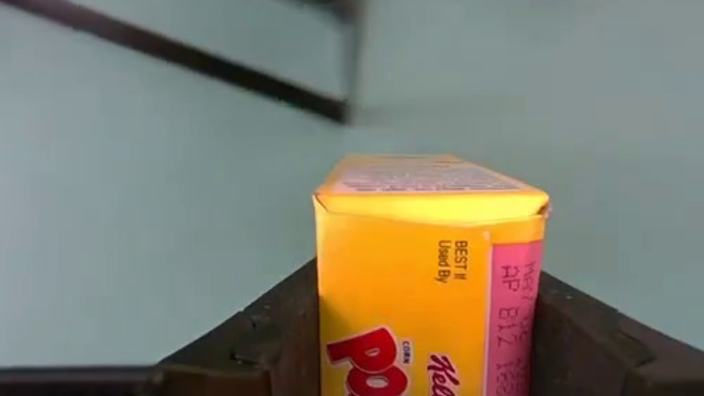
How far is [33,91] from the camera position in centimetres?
22.1

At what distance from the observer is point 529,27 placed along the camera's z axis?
0.222 metres

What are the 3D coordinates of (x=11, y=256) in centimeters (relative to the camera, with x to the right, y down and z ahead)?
(-16.1, 2.8, 22.3)

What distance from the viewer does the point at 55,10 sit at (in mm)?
221

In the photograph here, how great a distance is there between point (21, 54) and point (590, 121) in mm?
279

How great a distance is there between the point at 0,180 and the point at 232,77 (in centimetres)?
12.0

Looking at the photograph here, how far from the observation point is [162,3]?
22.1 cm

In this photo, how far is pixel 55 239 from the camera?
223 millimetres

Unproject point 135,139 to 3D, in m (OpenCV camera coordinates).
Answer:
(-0.103, -0.028, 0.222)

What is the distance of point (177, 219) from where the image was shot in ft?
0.732

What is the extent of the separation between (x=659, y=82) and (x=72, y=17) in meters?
0.291

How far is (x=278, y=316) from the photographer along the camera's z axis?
0.073m

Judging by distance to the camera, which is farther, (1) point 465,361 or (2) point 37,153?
(2) point 37,153

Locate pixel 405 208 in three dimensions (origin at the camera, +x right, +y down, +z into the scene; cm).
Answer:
(0.9, 0.2, 7.6)

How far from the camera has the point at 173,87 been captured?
222 mm

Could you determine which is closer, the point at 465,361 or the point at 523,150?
the point at 465,361

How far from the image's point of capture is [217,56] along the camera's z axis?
22.1cm

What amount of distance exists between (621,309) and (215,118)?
0.225 metres

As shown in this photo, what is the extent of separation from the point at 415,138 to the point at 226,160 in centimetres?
9.2

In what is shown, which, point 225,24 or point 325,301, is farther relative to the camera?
point 225,24

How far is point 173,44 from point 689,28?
259 millimetres
